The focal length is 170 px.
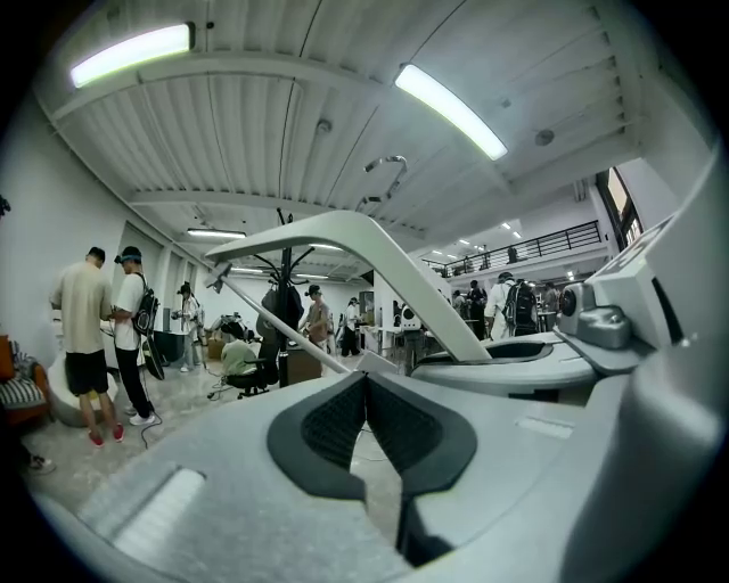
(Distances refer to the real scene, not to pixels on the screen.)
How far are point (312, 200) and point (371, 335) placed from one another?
3.52m

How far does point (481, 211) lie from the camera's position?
258.6cm

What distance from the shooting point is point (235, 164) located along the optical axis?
5.091ft

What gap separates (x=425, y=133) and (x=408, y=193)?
1.03m

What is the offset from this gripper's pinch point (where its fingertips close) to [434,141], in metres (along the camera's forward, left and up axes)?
(1.336, -0.749, 1.660)

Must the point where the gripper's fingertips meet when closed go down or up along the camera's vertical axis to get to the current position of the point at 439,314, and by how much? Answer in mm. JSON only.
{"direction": "up", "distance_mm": 36}

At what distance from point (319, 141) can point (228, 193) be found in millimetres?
1648

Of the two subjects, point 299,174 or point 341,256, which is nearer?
point 299,174

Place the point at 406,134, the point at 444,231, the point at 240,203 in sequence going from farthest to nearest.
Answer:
the point at 444,231 > the point at 240,203 > the point at 406,134

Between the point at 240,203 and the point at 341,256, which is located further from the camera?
the point at 341,256

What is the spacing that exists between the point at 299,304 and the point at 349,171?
1.93m

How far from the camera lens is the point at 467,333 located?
0.350 feet

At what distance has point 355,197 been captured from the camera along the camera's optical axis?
8.251 feet

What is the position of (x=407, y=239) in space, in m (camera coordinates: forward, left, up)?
(3.567, -0.918, 1.081)

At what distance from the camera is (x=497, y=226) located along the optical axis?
286.0cm

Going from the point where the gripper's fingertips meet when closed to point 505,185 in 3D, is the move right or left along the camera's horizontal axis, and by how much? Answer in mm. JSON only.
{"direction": "right", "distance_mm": 1869}

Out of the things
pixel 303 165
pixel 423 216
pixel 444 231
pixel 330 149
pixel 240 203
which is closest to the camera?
pixel 330 149

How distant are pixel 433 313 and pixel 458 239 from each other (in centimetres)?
397.3

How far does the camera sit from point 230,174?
1694 mm

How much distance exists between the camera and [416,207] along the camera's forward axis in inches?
104.34

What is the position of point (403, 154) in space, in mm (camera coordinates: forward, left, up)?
(1674, -456, 1580)

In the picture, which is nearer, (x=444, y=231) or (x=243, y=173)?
(x=243, y=173)

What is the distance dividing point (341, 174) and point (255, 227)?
229.6cm

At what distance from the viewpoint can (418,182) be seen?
214.8cm

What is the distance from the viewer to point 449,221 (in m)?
3.08

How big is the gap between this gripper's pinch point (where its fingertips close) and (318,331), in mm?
2693

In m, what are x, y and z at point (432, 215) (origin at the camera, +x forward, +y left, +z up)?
(2.936, -1.258, 1.379)
